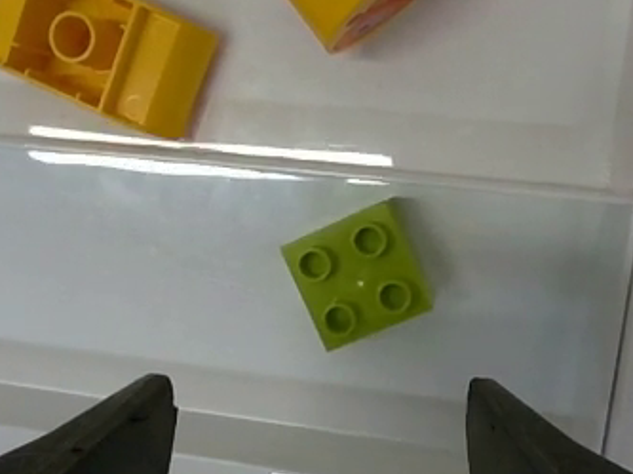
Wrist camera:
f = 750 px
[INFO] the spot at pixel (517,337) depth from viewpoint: 0.21 metres.
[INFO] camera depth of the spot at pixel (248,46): 0.22 metres.
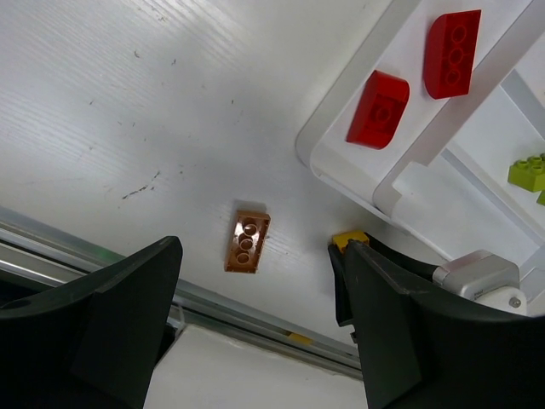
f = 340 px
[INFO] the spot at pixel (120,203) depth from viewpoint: 0.29 metres.
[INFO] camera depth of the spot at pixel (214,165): 0.29 metres.
